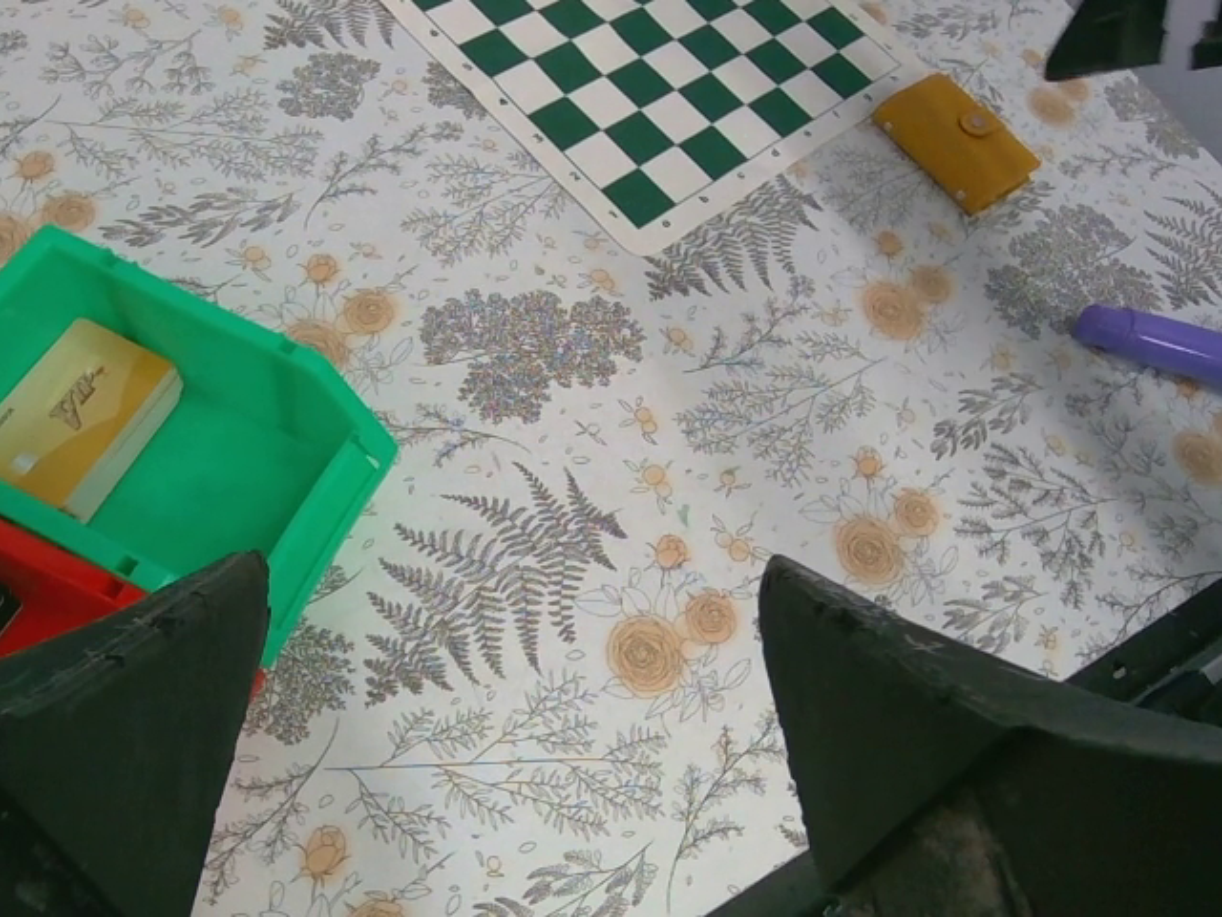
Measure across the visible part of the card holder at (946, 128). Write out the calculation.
Real span ≈ 10.6 cm
Edges: (907, 90), (1011, 192)
Apparent span = √((1011 − 907)² + (192 − 90)²) = 146 px
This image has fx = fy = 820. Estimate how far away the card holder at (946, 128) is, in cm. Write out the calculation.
Distance from the camera = focal length × real span / apparent span = 820 × 10.6 / 146 = 59.5 cm
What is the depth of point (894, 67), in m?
0.627
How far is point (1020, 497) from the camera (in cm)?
48.6
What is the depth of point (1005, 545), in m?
0.471
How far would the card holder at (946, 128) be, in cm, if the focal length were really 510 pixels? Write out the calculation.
Distance from the camera = focal length × real span / apparent span = 510 × 10.6 / 146 = 37.0 cm
